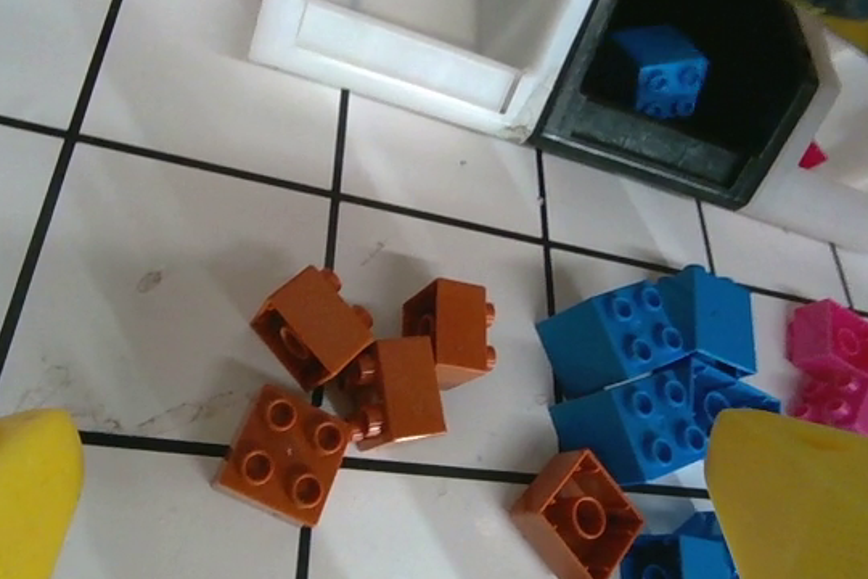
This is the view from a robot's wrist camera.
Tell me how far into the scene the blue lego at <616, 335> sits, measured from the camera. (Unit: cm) That's 23.0 centimetres.
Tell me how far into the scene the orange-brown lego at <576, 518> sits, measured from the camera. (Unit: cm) That's 22.1 centimetres.
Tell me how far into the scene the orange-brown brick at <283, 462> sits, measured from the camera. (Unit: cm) That's 18.7 centimetres.
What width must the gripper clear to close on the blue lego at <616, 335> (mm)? It's about 31 millimetres across.
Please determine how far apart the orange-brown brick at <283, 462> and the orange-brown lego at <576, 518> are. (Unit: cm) Around 10.8 centimetres.
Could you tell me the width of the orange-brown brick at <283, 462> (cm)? 3.1 centimetres or so.
